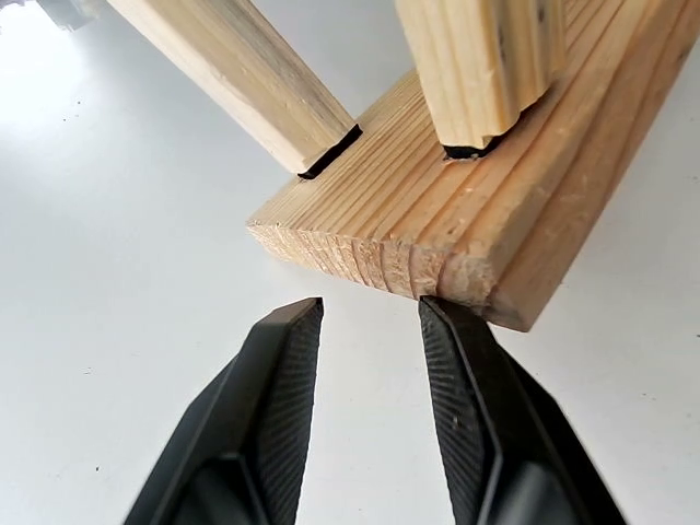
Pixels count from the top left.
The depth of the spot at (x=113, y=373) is 6.2 inches.
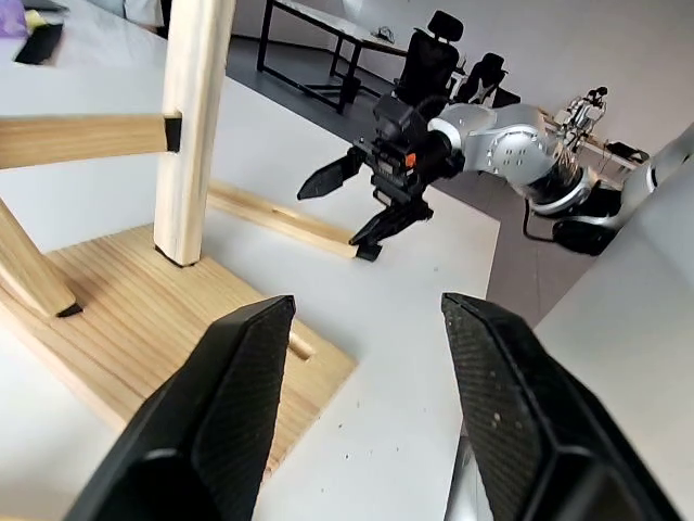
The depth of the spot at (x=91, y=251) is 10.4 inches.
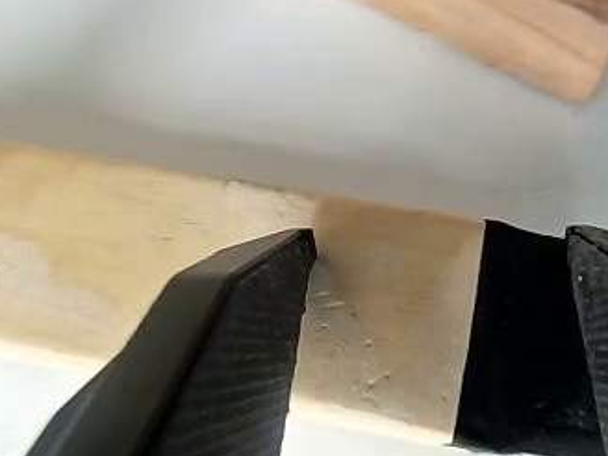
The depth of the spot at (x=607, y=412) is 3.0 inches.
